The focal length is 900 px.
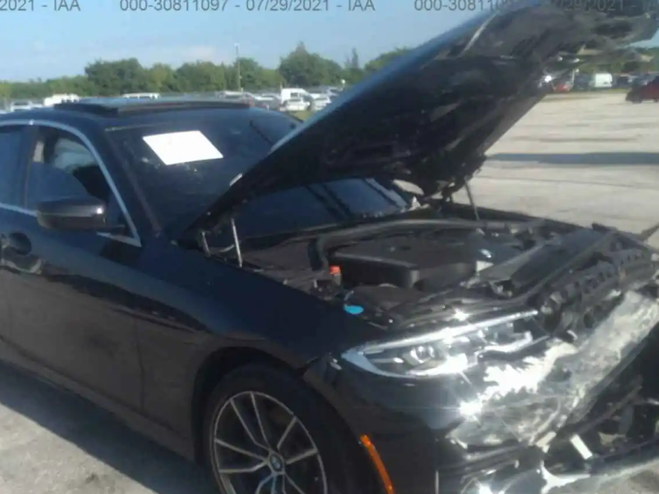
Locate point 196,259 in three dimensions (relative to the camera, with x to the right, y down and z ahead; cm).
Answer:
(-55, 5, 369)

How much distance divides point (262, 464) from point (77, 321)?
4.35 feet

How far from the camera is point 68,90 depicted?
32178 mm

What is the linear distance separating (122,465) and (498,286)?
2.04 meters

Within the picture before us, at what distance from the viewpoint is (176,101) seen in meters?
5.06

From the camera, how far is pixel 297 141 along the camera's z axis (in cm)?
361

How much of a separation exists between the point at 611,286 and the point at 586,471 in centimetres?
78

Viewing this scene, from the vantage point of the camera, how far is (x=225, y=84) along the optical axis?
95.0 feet

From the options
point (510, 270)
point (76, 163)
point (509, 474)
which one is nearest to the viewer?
point (509, 474)

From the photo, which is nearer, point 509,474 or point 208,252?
point 509,474

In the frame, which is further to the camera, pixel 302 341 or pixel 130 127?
pixel 130 127

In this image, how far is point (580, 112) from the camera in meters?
40.6

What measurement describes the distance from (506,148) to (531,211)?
10.9 m

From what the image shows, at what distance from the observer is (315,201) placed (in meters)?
4.50

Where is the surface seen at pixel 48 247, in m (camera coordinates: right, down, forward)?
(-1.39, 0.00, 4.38)

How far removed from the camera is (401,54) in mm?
3648

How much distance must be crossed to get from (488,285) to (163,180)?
1.62 metres

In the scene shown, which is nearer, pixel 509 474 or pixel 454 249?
pixel 509 474

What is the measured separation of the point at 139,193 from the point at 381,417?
1727 millimetres

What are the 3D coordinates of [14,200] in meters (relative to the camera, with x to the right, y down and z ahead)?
(-1.70, -0.25, 4.80)

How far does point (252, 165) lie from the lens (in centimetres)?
380

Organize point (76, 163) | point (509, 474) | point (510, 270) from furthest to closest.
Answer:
1. point (76, 163)
2. point (510, 270)
3. point (509, 474)

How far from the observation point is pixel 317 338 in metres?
3.10
